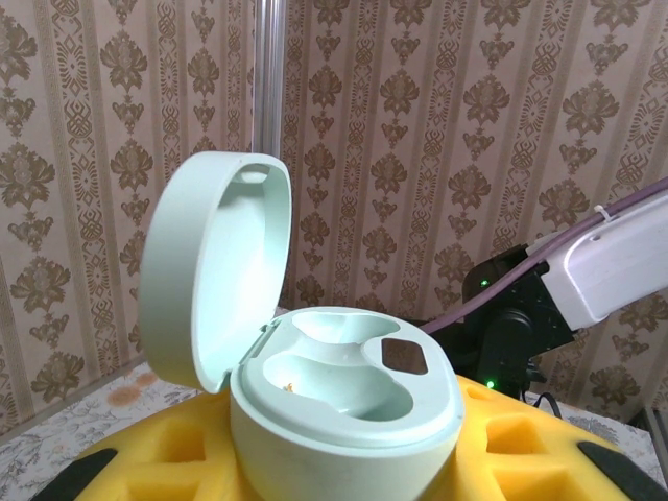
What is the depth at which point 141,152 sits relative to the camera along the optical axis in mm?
586

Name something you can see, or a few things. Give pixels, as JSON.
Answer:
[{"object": "pale mint charging case", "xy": [344, 418]}]

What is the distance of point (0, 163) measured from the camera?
0.438 m

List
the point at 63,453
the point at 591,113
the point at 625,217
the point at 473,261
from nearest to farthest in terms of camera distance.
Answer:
the point at 625,217 → the point at 63,453 → the point at 591,113 → the point at 473,261

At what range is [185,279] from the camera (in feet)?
0.209

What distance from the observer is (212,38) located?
2.136ft

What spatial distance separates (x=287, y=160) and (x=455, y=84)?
0.346m

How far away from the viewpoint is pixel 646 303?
0.591 metres

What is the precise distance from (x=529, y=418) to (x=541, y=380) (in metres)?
0.283

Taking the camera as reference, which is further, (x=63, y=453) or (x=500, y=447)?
(x=63, y=453)

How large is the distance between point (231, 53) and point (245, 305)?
2.315 ft

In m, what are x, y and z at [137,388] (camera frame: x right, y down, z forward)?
(-0.284, 0.195, 0.571)

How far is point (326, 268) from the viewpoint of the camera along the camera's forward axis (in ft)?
2.754

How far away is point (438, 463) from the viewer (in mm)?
62

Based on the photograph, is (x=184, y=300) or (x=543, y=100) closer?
(x=184, y=300)

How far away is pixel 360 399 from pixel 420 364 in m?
0.014

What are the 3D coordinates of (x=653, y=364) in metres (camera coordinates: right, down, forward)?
(0.477, 0.171, 0.607)

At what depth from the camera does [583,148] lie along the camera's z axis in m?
0.579
